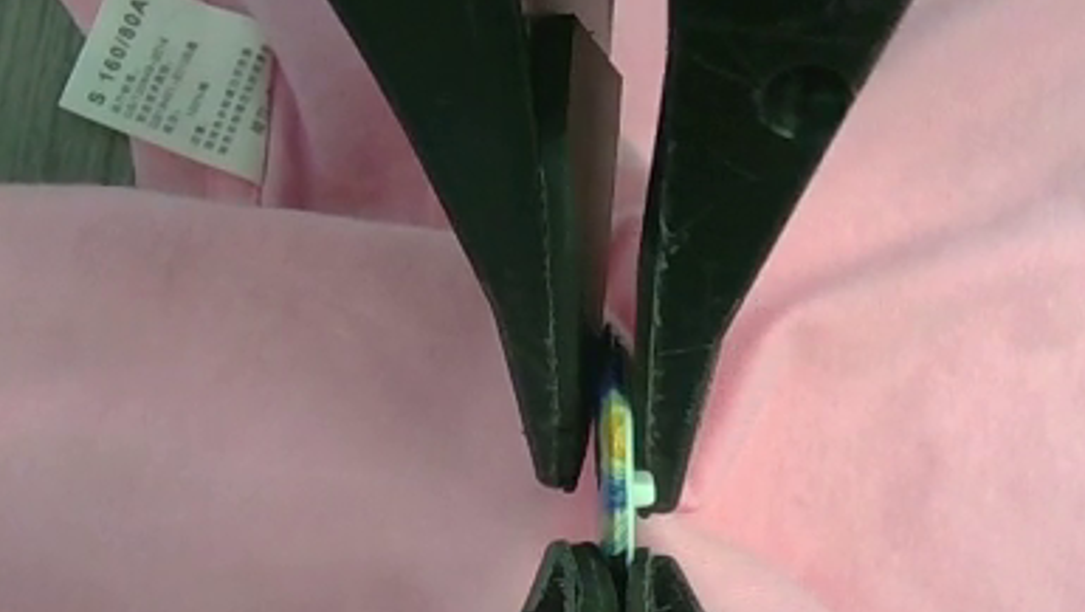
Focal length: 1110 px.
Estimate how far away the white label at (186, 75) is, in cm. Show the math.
Real span ~ 3.8 cm
Opposite edges: (89, 35), (266, 108)
Span in the image = sqrt((266 - 89)**2 + (108 - 35)**2) = 191 px
Depth = focal length * real span / span in the image = 1110 * 3.8 / 191 = 22.1 cm
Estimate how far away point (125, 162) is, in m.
0.220
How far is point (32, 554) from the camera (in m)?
0.202
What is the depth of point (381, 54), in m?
0.104
